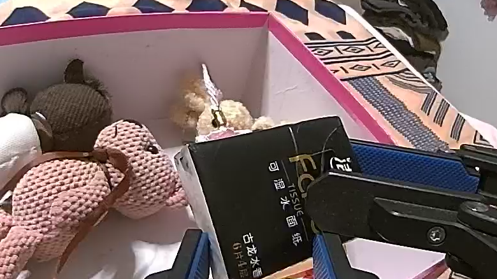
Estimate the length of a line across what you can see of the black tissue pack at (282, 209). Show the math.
Physical span ≈ 4.4 cm
Opposite edges: (256, 131), (299, 261)
Span in the image = √((299 − 256)² + (261 − 131)²) = 137 px
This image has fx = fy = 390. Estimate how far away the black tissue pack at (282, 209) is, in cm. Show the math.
Distance from the camera = focal length × physical span ÷ span in the image = 390 × 4.4 ÷ 137 = 12.5 cm
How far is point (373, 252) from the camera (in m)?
0.249
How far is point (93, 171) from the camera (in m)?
0.220
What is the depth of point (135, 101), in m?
0.306
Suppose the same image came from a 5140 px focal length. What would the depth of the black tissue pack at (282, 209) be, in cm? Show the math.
Distance from the camera = focal length × physical span ÷ span in the image = 5140 × 4.4 ÷ 137 = 165.1 cm
